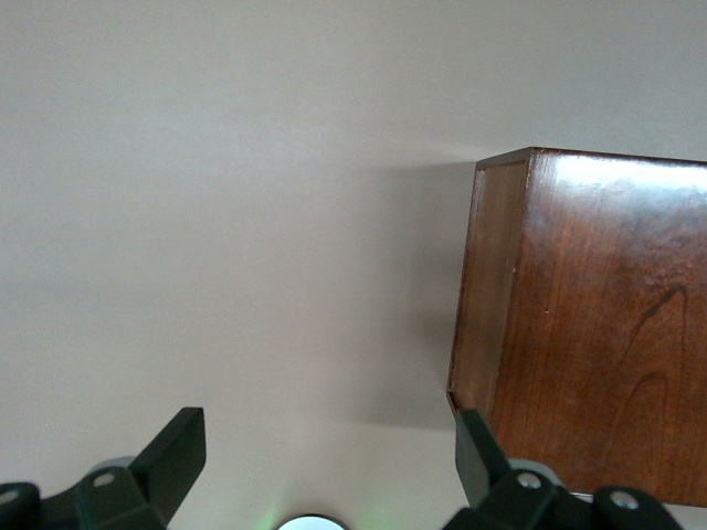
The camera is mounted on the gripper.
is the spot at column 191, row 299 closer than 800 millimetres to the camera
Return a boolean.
True

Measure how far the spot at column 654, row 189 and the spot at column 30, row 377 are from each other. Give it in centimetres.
Around 86.9 centimetres.

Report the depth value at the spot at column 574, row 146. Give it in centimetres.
58.2 centimetres from the camera.

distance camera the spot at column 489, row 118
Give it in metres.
Somewhere near 0.579 metres.

